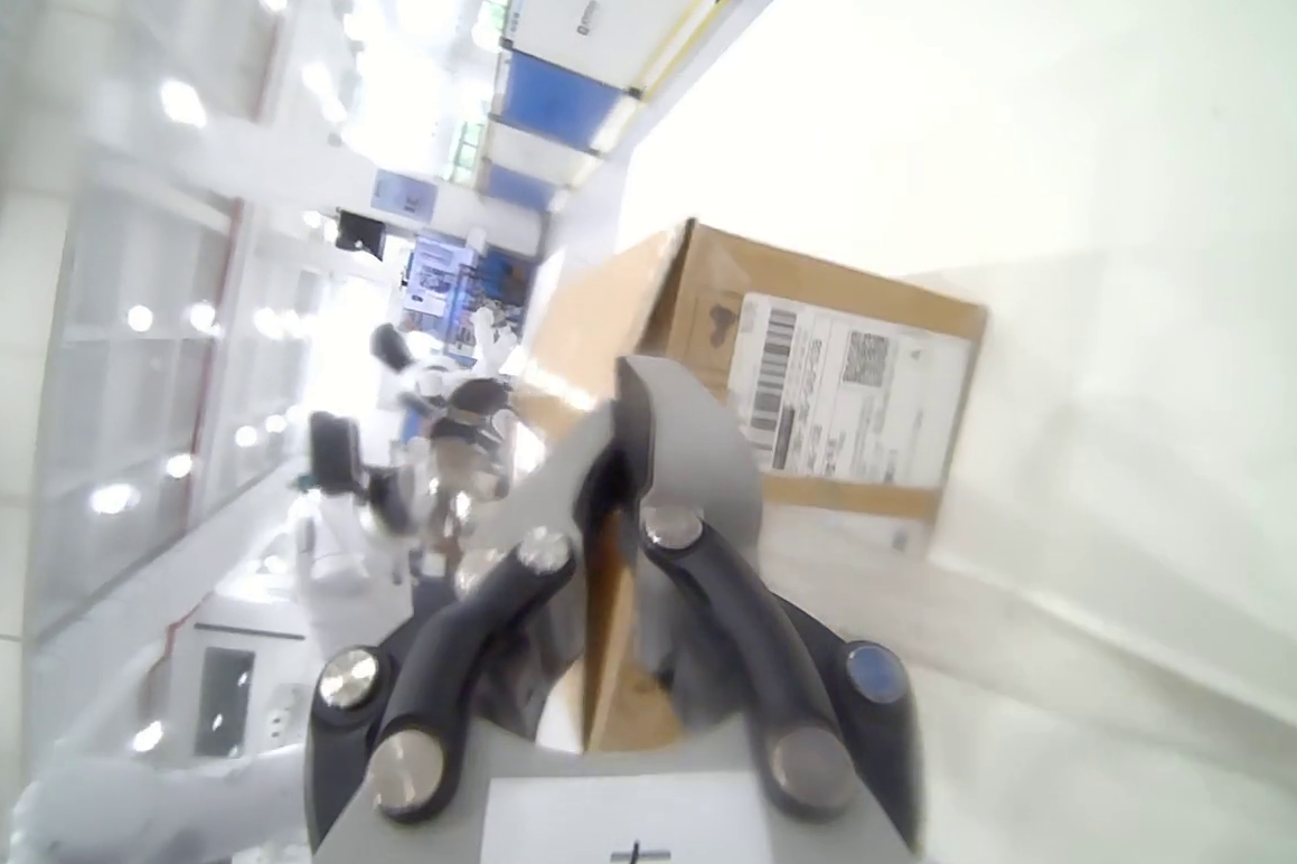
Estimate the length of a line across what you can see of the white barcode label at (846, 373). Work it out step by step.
Actual span ≈ 7.5 cm
Edges: (824, 477), (859, 315)
Span in pixels = √((859 - 824)² + (477 - 315)²) = 166 px
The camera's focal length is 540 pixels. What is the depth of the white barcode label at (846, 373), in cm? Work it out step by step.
Depth = focal length · actual span / span in pixels = 540 · 7.5 / 166 = 24.4 cm
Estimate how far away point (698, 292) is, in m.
0.217
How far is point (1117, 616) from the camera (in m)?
0.185
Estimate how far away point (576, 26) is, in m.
3.520
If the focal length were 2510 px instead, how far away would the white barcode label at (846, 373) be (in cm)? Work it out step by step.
Depth = focal length · actual span / span in pixels = 2510 · 7.5 / 166 = 113.4 cm
